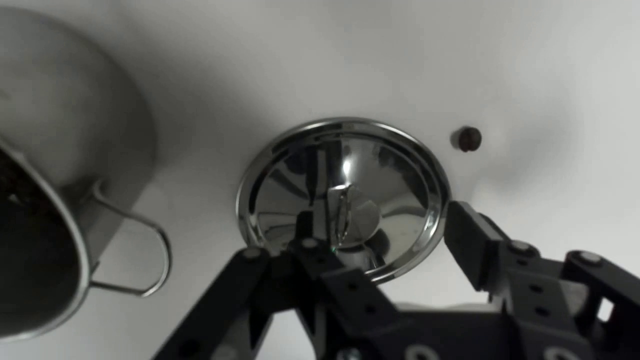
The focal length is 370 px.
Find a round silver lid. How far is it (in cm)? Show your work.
Location: (345, 184)
Endpoints: (249, 167), (443, 220)
Size in pixels = sqrt((443 - 249)**2 + (220 - 167)**2) = 201 px
Actual size ~ 9.5 cm
Distance = focal length * actual size / size in pixels = 370 * 9.5 / 201 = 17.5 cm
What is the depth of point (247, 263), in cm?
11.0
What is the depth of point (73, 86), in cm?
11.0
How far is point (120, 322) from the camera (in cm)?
22.5
